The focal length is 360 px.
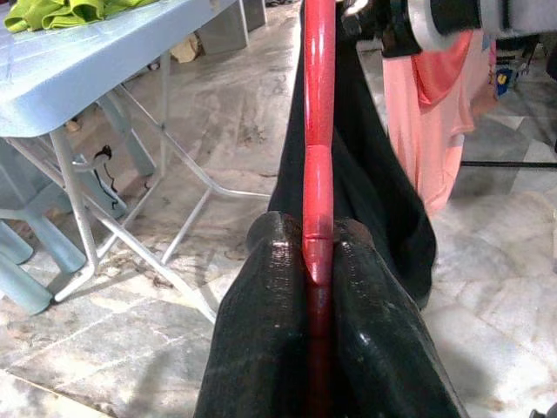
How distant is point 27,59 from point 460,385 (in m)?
0.951

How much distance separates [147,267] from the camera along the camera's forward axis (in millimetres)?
1127

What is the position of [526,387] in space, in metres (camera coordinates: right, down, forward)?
(0.523, 0.377, 0.737)

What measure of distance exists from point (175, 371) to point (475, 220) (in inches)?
37.54

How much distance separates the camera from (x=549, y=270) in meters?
0.910

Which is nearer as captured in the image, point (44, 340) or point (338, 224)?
point (338, 224)

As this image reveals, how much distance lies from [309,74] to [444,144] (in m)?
0.761

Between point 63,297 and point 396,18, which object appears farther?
point 63,297

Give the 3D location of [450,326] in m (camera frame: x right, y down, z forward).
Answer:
(0.415, 0.284, 0.846)

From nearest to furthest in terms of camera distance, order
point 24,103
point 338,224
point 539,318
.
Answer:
point 338,224, point 24,103, point 539,318

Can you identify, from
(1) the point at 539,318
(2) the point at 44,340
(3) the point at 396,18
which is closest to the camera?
(3) the point at 396,18

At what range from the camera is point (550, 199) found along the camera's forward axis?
1.069 m

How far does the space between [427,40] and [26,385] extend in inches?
45.98

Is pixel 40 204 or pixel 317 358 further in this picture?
pixel 40 204

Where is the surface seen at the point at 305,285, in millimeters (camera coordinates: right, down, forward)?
(5, 14, 67)

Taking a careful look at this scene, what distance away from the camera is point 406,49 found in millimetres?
238

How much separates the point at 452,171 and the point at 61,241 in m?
1.167

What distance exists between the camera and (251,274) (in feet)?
0.221

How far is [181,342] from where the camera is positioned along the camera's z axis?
92.1 centimetres

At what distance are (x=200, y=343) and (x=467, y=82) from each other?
2.903 feet

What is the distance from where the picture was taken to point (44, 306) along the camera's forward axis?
3.472 feet

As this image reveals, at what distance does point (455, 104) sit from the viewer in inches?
27.65

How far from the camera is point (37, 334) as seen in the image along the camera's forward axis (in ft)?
3.325
